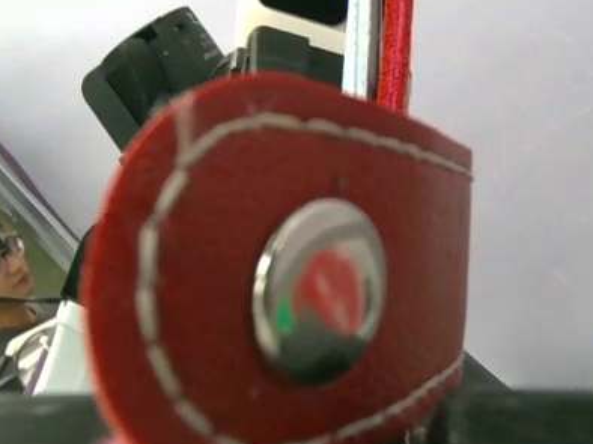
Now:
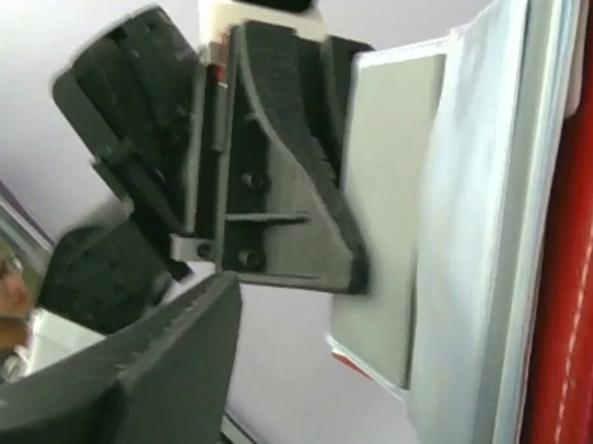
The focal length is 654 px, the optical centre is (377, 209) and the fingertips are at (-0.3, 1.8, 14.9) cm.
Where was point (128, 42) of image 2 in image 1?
[158, 42]
